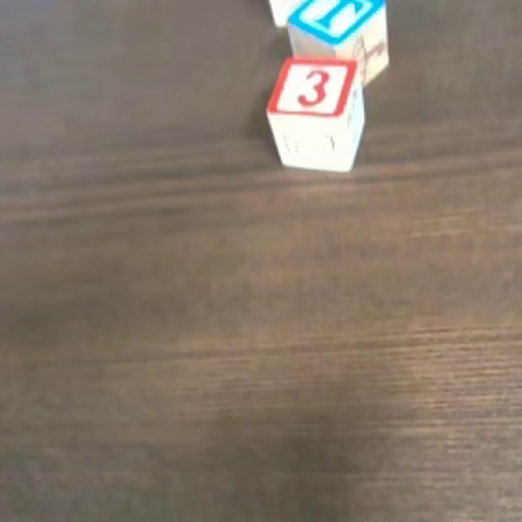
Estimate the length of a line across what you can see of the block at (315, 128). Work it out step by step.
Physical size ≈ 4.1 cm
Edge pixels: (314, 168), (319, 60)
Apparent size = √((319 − 314)² + (168 − 60)²) = 108 px
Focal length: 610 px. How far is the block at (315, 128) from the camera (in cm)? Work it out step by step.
Distance = focal length × physical size ÷ apparent size = 610 × 4.1 ÷ 108 = 23.2 cm
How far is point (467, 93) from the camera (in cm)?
25.4
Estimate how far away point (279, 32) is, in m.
0.293
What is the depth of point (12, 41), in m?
0.331
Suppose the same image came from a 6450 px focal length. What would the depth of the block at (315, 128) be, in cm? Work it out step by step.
Distance = focal length × physical size ÷ apparent size = 6450 × 4.1 ÷ 108 = 244.9 cm
